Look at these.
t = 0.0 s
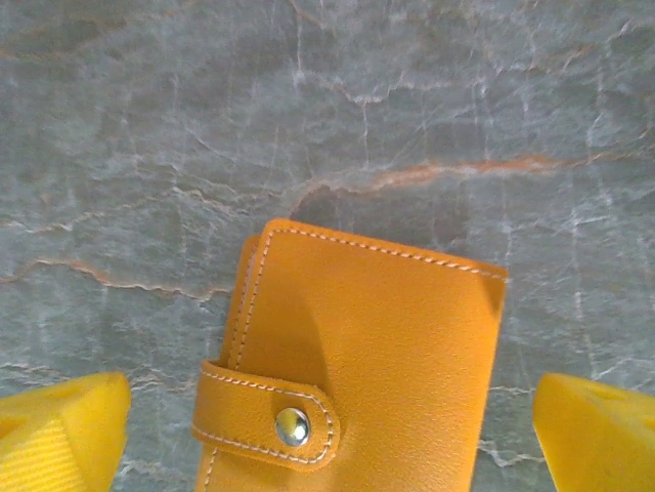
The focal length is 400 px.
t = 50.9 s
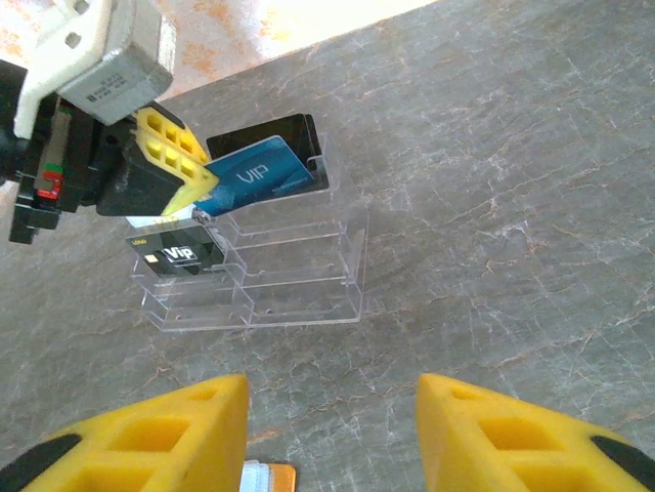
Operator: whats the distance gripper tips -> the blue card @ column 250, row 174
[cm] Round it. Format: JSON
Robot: {"result_cm": 20}
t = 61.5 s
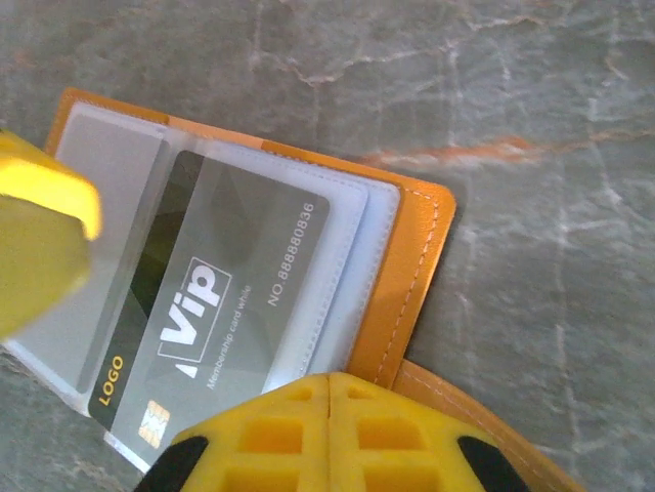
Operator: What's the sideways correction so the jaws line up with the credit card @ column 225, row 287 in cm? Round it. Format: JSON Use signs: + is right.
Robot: {"right_cm": -3}
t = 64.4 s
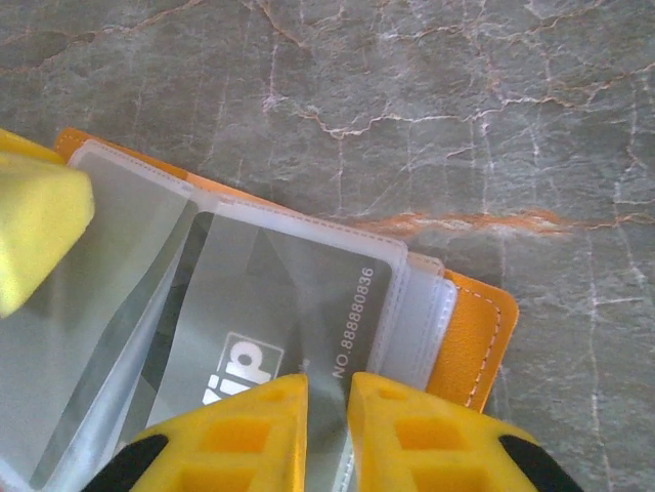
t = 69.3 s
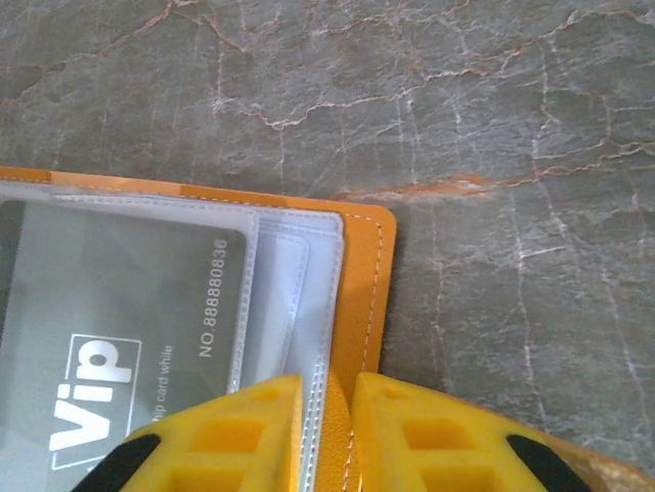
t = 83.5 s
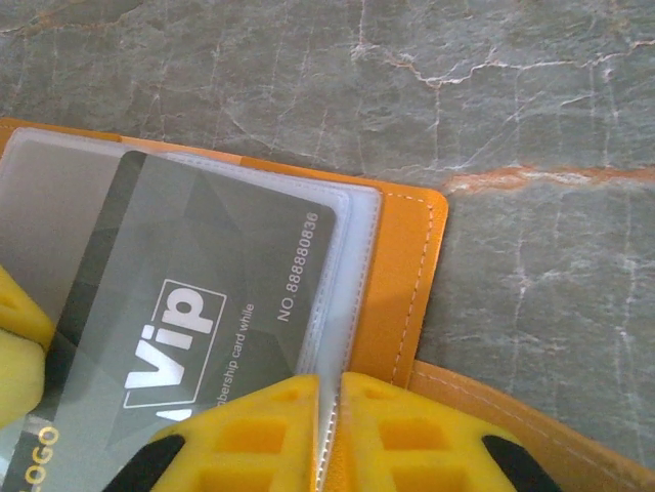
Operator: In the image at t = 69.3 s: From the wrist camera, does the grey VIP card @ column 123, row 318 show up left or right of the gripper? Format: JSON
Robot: {"result": "left"}
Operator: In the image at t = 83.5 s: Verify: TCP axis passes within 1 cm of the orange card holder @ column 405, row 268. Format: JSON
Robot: {"result": false}
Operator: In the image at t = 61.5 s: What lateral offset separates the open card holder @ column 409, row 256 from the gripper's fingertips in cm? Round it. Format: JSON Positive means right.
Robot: {"right_cm": 2}
